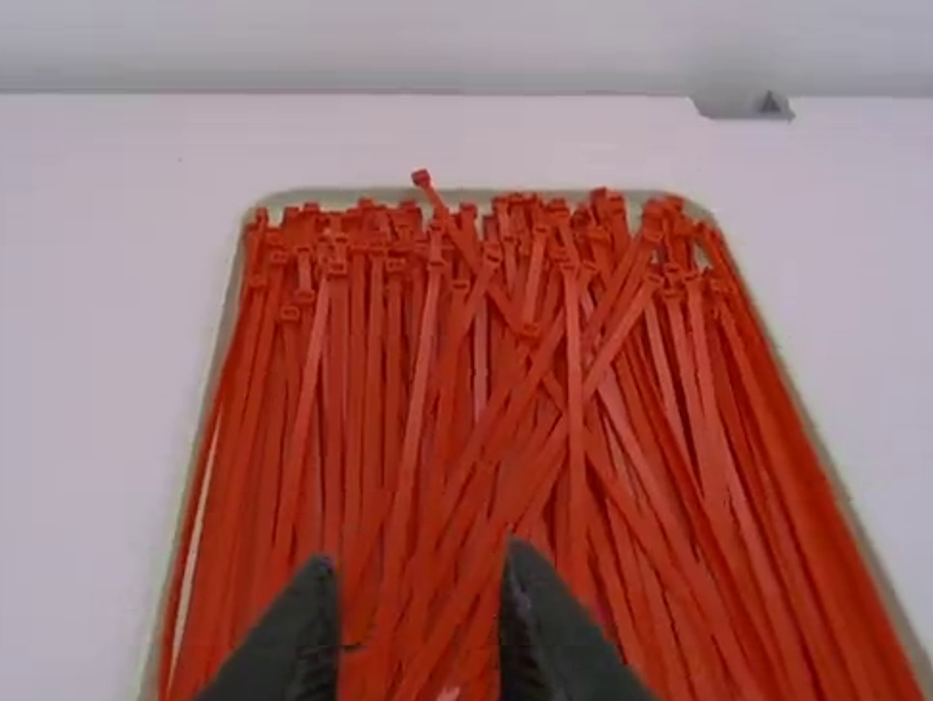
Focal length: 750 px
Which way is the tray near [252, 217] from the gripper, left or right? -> left
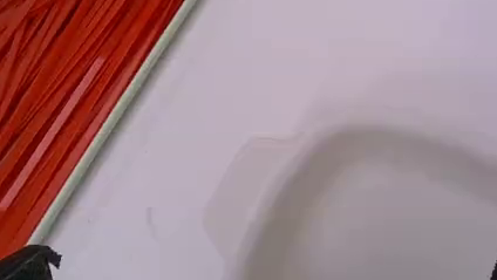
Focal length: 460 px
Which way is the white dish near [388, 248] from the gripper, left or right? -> right
